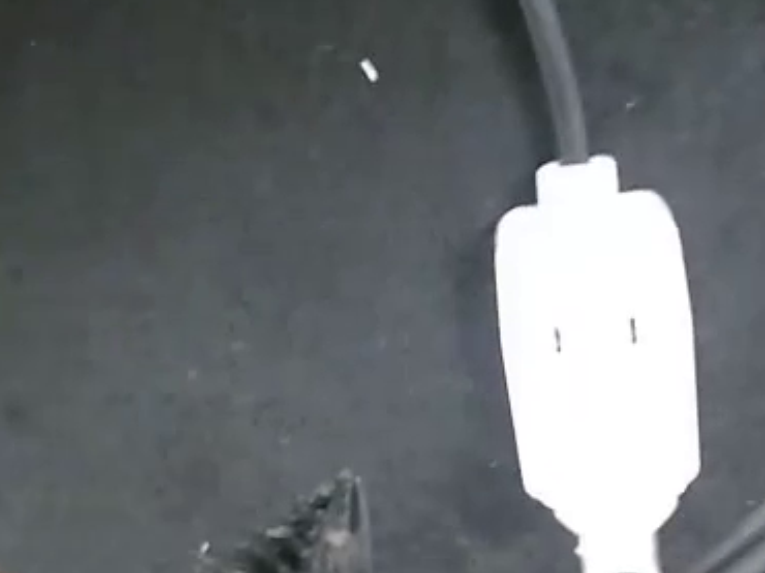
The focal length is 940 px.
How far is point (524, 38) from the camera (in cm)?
14.8
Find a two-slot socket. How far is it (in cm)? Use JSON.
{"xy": [598, 354], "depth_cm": 15.0}
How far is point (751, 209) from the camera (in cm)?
15.9
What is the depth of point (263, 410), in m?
0.182
